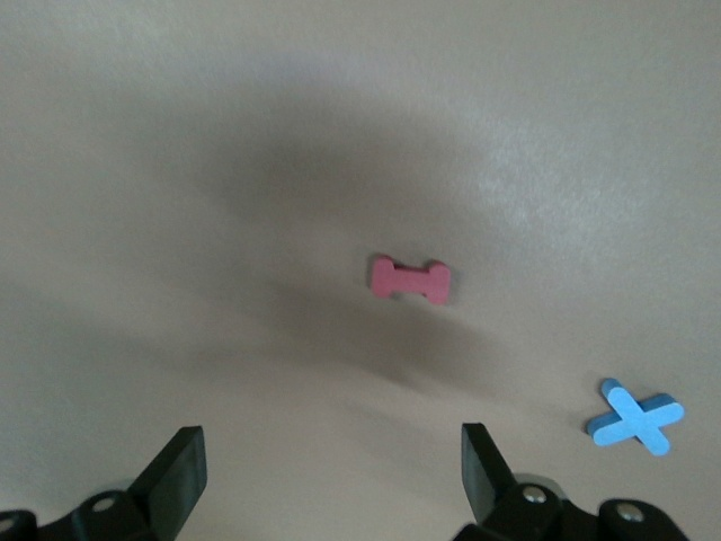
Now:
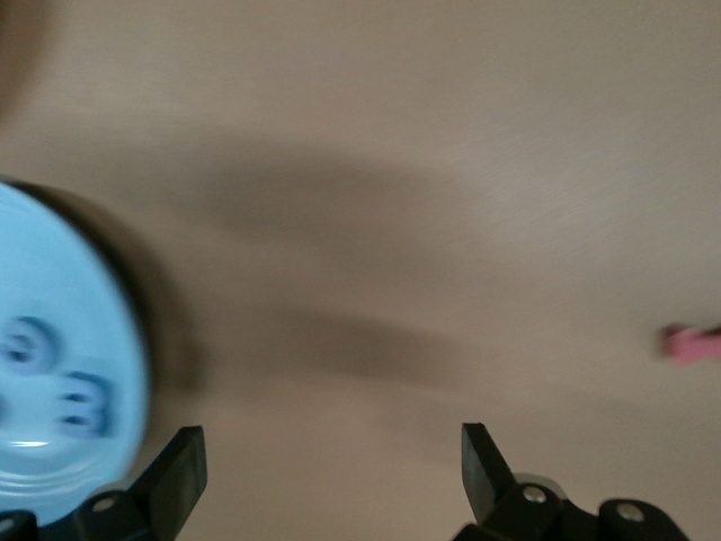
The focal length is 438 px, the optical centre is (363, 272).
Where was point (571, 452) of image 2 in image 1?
[237, 388]
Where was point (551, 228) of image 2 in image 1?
[225, 140]
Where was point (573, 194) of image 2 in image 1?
[250, 106]
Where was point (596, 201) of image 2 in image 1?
[272, 118]
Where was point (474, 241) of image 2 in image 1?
[149, 141]
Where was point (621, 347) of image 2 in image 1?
[289, 285]
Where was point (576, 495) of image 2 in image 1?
[240, 433]
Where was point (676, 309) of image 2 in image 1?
[345, 253]
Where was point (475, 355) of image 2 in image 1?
[147, 267]
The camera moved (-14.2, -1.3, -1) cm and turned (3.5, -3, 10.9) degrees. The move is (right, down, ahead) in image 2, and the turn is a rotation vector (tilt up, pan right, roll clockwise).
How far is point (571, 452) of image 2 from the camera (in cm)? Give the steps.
Same point in image 1: (237, 388)
Lens distortion: small
Without the rotation = (237, 388) rotated by (-3.5, 3, -10.9) degrees = (286, 435)
Disparity in x = 286 - 571 = -285 px
Pixels from centre = 286 - 363 = -77 px
Depth = (focal length * move right - pixels from centre * move ahead) / disparity = (438 * (-14.2) - (-77) * (-1)) / (-285) = (-6219.6 - 77) / (-285) = -6296.6 / (-285) = 22.1 cm
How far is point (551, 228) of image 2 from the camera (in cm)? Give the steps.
Same point in image 1: (225, 140)
Lens distortion: small
Without the rotation = (225, 140) rotated by (-3.5, 3, -10.9) degrees = (232, 196)
Disparity in x = 232 - 551 = -319 px
Pixels from centre = 232 - 363 = -131 px
Depth = (focal length * move right - pixels from centre * move ahead) / disparity = (438 * (-14.2) - (-131) * (-1)) / (-319) = (-6219.6 - 131) / (-319) = -6350.6 / (-319) = 19.9 cm
